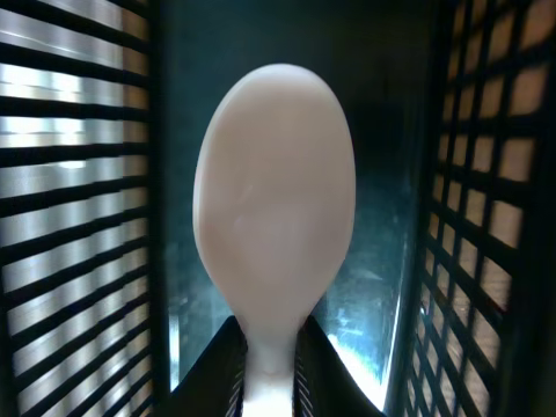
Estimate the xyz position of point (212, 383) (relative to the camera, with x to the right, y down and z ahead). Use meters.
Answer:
(-0.011, 0.030, 0.064)

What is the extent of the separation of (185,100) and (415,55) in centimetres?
8.8

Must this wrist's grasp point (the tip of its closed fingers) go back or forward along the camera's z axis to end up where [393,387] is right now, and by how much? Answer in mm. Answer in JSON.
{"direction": "forward", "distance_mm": 63}

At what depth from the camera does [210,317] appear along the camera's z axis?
169 millimetres

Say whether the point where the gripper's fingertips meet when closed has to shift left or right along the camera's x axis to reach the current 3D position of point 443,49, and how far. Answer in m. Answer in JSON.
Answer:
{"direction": "right", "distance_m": 0.059}

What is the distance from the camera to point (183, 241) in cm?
16.3

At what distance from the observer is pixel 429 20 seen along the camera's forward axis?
0.13m

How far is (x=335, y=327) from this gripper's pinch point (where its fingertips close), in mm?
71

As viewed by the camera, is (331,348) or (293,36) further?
(293,36)

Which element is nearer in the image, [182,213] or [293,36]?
[293,36]

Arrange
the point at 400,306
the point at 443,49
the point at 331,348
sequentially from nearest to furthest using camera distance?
the point at 331,348 → the point at 443,49 → the point at 400,306

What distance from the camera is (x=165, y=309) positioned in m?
0.17

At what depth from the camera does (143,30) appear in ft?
0.45

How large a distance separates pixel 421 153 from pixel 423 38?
1.56 inches

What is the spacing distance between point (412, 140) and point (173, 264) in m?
0.11

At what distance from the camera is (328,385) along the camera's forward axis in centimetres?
6.3

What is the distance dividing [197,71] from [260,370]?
11.3 cm

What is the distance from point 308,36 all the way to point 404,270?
9.6 centimetres

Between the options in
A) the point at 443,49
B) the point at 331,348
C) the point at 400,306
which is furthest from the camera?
the point at 400,306

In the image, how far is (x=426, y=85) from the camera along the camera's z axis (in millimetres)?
133

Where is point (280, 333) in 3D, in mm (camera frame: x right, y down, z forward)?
(1, 30, 90)

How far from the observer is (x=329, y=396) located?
0.198 ft

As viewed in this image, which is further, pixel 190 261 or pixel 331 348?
pixel 190 261

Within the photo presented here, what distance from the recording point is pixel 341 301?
156 mm

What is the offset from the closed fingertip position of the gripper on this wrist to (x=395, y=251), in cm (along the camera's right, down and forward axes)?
(4.8, -1.8, 5.2)

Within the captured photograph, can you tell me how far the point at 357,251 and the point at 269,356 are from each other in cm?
7.0

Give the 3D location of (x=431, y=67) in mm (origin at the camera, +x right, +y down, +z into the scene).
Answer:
(53, -49, 132)
